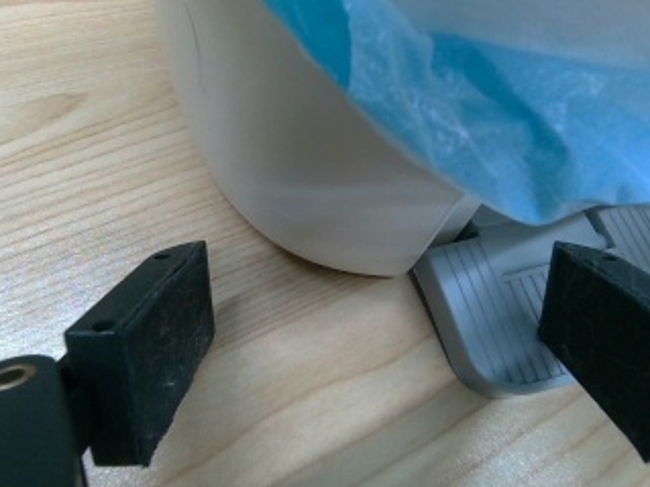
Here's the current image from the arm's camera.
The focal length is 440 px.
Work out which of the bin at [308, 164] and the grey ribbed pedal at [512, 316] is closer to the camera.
the bin
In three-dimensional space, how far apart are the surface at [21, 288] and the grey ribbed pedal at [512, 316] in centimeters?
11.7 centimetres
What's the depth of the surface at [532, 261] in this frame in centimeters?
11.3 centimetres
